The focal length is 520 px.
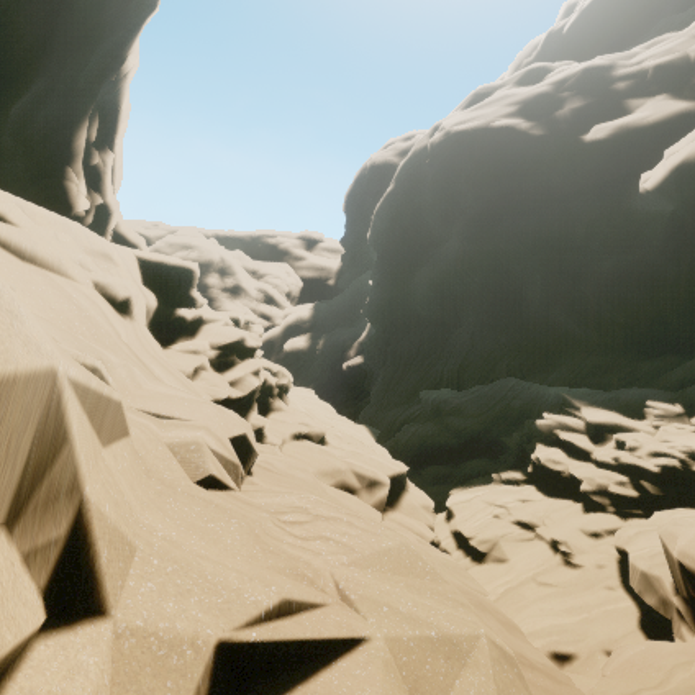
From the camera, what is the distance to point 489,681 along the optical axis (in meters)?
2.91

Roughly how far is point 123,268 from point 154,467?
6975 millimetres

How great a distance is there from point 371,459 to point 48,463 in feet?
38.4

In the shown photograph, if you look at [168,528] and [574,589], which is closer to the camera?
[168,528]

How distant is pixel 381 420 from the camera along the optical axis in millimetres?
45301

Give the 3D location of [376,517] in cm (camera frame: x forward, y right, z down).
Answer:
(1027, 53, 313)

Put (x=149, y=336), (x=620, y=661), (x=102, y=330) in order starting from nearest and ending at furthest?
1. (x=102, y=330)
2. (x=149, y=336)
3. (x=620, y=661)

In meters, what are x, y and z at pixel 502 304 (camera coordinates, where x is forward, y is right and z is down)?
(37.21, 10.93, -3.25)

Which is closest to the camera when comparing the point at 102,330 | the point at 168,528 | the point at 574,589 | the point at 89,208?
the point at 168,528

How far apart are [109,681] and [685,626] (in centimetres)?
1281

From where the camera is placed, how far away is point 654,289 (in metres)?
25.6

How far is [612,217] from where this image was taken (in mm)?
30383

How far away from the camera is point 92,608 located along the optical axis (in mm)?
1695

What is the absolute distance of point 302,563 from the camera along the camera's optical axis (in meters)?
3.01

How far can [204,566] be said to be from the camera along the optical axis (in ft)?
7.19

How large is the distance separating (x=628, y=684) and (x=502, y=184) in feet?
111

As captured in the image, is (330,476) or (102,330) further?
(330,476)

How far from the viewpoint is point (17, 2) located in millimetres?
14223

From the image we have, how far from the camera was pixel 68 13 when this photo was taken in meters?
15.5

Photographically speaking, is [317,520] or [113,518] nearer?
[113,518]

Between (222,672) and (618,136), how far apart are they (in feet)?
124

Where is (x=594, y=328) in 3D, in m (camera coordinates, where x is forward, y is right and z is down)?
(29.14, 13.54, -1.18)

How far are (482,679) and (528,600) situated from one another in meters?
13.4
